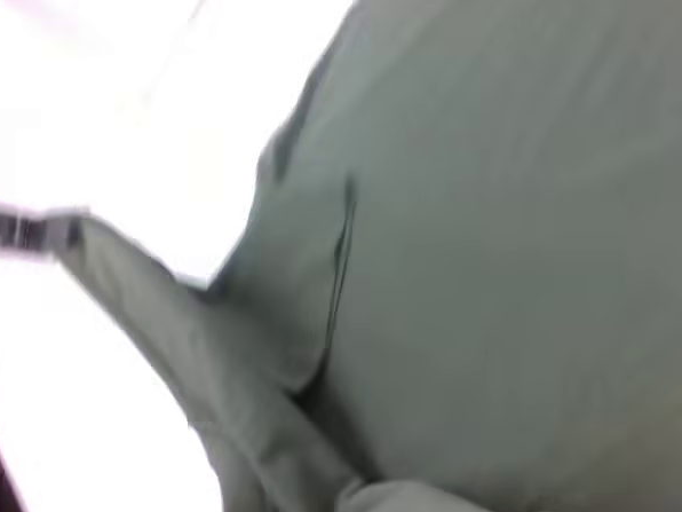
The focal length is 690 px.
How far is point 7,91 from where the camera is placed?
0.774 meters

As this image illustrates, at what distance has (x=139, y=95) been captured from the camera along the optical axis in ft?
2.733

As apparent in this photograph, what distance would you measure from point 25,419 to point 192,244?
25.2cm

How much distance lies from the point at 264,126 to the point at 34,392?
1.144 feet

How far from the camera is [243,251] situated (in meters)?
0.523

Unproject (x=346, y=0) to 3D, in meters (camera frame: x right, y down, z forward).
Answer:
(0.004, -0.212, 0.579)

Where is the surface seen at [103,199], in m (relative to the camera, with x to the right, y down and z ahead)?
(-0.262, -0.062, 0.770)

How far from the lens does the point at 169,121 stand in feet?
2.415

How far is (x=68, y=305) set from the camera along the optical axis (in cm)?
71.7

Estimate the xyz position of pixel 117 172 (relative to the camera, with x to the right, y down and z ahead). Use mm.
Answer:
(-249, -93, 777)

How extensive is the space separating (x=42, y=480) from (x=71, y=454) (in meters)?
0.042

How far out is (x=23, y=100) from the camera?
30.95 inches

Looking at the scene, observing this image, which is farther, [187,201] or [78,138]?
[78,138]

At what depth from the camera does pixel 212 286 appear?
53.4 centimetres

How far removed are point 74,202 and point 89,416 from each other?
0.328 metres

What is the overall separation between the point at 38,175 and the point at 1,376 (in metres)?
0.232

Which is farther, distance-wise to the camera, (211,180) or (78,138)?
(78,138)

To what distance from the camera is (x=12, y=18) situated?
0.758 m

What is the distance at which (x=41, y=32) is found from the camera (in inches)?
30.71

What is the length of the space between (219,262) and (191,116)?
21.9 cm

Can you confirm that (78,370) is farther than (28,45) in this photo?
No
